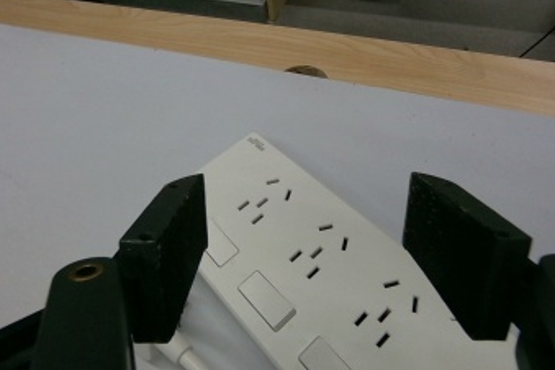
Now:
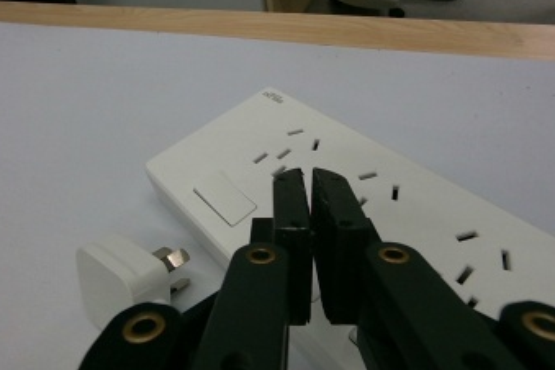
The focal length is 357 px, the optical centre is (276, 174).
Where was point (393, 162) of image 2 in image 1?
[347, 216]
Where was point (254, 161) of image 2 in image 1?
[238, 208]
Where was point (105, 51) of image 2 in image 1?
[107, 68]
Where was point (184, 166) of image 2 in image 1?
hidden
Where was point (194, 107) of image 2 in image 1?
[189, 137]
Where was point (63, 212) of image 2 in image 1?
[83, 236]
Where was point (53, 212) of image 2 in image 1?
[74, 235]
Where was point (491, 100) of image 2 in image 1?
[441, 146]
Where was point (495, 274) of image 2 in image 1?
[405, 315]
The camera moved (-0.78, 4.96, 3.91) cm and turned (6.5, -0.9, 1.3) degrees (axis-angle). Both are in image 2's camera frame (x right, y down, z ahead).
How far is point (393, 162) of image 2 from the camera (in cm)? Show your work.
Match in image 1: (347, 216)
Lens distortion: small
With the camera's turn undone = (347, 216) rotated by (-6.5, 0.9, -1.3) degrees = (356, 256)
Disparity in y = 256 - 162 = 94 px
Pixels from centre = 256 - 174 = 82 px
Depth = (focal length * move down - pixels from centre * move ahead) / disparity = (357 * 4.96 - 82 * 3.91) / 94 = (1770.72 - 320.62) / 94 = 1450.1 / 94 = 15.4 cm
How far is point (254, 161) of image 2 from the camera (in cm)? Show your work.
Match in image 1: (238, 208)
Lens distortion: small
With the camera's turn undone = (238, 208) rotated by (-6.5, 0.9, -1.3) degrees = (244, 250)
Disparity in y = 250 - 161 = 89 px
Pixels from centre = 250 - 174 = 76 px
Depth = (focal length * move down - pixels from centre * move ahead) / disparity = (357 * 4.96 - 76 * 3.91) / 89 = (1770.72 - 297.16) / 89 = 1473.56 / 89 = 16.6 cm
